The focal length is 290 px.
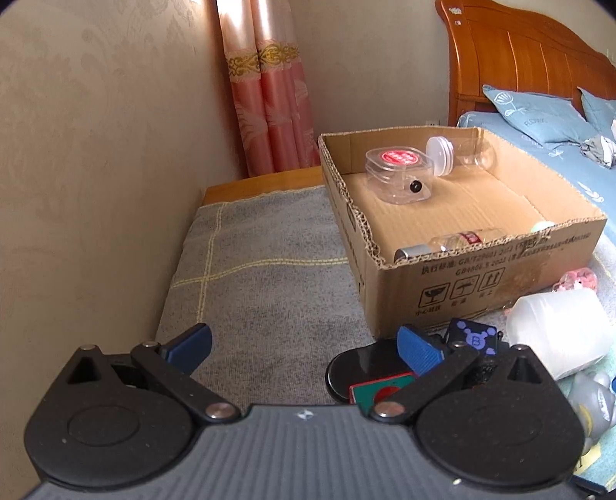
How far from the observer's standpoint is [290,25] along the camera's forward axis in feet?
2.463

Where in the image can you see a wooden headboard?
(531, 57)

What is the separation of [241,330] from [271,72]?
56.5 cm

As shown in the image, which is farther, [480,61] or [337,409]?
[480,61]

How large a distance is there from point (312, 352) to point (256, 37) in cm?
62.9

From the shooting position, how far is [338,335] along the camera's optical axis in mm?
203

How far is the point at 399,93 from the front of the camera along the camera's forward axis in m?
1.157

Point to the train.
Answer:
(380, 389)

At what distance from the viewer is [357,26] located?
944mm

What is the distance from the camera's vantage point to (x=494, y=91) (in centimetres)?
91.5

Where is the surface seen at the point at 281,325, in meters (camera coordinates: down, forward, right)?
(0.051, 0.216, -0.018)

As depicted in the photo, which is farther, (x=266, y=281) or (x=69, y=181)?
(x=266, y=281)

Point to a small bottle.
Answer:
[462,240]

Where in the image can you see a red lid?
(400, 157)

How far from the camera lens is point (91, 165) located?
169mm

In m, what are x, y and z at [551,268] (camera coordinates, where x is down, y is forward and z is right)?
(0.008, 0.174, 0.207)

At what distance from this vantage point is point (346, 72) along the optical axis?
1091 millimetres

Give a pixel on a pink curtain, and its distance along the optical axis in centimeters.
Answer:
(269, 96), 57.4 centimeters

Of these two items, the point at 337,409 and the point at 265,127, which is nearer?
the point at 337,409

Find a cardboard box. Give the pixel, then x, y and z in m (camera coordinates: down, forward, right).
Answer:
[485, 273], at (0.010, 0.162, 0.118)

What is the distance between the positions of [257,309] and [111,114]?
222 mm

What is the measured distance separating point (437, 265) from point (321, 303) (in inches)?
4.12

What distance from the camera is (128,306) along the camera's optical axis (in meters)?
0.205
